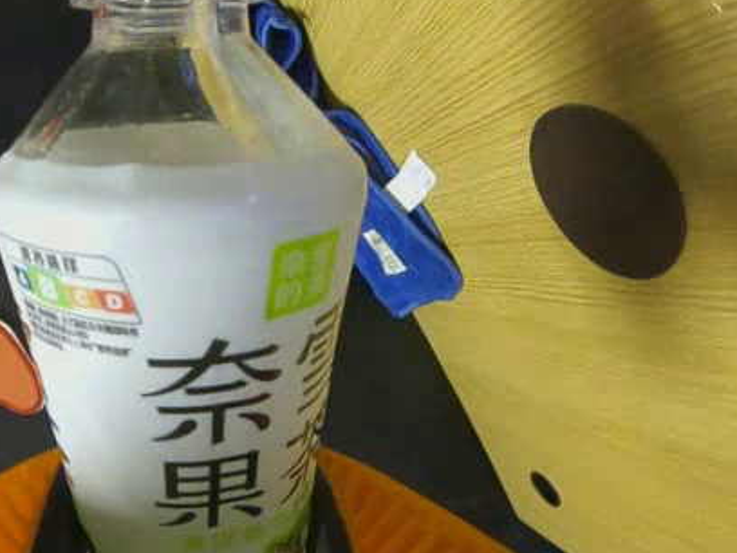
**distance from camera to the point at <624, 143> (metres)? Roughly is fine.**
0.23 metres.

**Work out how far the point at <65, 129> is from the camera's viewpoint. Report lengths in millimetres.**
69 millimetres.

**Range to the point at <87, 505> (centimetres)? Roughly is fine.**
10 centimetres.

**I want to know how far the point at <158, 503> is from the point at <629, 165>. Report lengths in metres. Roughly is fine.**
0.23 metres.

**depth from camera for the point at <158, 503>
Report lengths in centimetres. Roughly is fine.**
9 centimetres.

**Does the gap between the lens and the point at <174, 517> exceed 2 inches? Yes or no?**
Yes.

